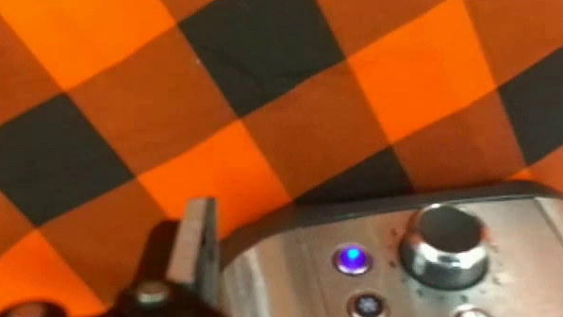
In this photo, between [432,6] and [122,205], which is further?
[122,205]

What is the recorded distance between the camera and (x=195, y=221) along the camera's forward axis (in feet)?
0.471

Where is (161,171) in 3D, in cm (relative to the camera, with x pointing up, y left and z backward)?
(-0.4, 3.9, -22.7)

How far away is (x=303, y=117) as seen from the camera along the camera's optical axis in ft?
0.736

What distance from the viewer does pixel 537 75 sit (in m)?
0.230

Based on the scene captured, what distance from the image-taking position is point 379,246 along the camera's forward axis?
8.51 inches

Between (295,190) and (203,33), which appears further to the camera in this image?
(295,190)

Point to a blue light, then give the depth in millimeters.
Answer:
(354,260), 213 millimeters

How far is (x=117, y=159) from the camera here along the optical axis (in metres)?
0.223

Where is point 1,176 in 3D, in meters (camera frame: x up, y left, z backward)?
(-0.006, 0.089, -0.220)

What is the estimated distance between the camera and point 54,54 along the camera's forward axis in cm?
20.0

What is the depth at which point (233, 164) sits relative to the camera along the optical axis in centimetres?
23.0

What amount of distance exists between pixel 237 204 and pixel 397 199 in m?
0.055

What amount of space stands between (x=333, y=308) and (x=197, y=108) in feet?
0.241

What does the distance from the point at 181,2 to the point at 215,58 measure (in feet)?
0.067

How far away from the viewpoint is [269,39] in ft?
0.680

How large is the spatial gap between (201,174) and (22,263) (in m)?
0.072
